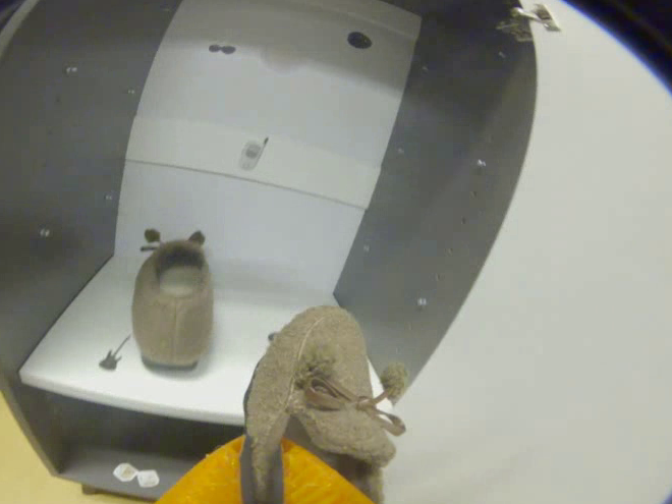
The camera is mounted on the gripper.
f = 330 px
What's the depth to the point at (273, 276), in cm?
48.8cm.
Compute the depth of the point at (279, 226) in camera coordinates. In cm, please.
46.6cm.
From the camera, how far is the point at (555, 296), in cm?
16.7cm.
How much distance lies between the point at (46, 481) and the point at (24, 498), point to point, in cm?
5.6cm.
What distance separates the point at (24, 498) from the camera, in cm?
16.9cm.
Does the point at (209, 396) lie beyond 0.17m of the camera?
Yes.
